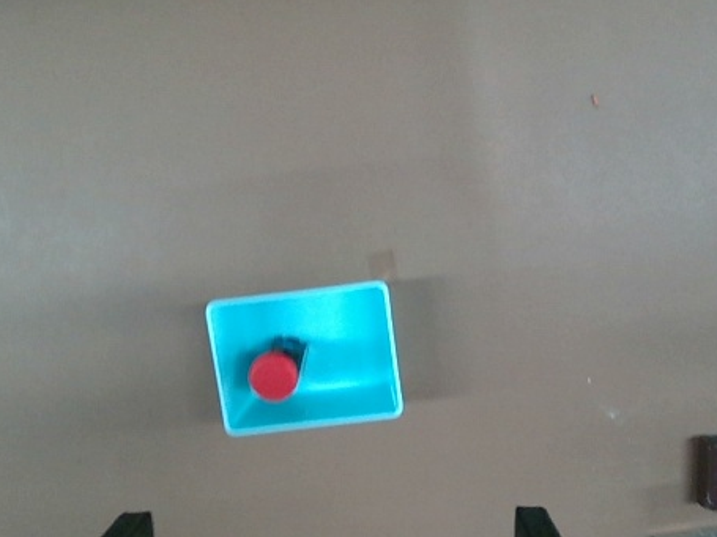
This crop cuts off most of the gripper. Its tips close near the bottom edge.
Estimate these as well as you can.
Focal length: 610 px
the red button L/R of the jaws: Left
the red button ahead of fingertips along the gripper's pointing direction: 12.4 inches
